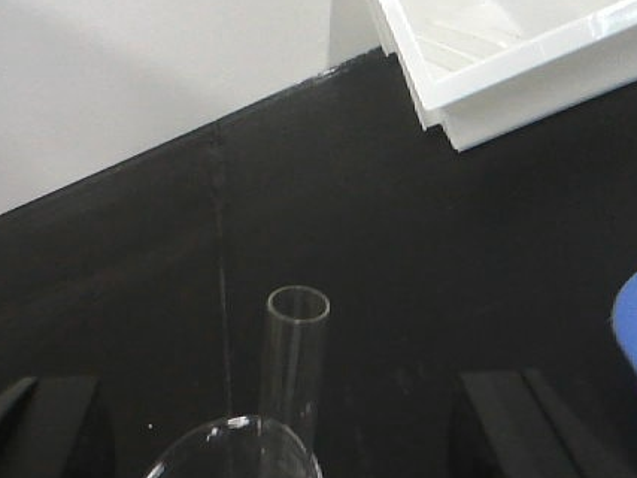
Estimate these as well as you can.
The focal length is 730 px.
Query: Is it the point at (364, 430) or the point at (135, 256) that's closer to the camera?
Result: It's the point at (364, 430).
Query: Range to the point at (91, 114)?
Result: Estimated at 26.9 inches.
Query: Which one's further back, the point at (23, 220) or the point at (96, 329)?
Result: That's the point at (23, 220).
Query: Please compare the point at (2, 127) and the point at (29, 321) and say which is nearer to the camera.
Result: The closer one is the point at (29, 321).
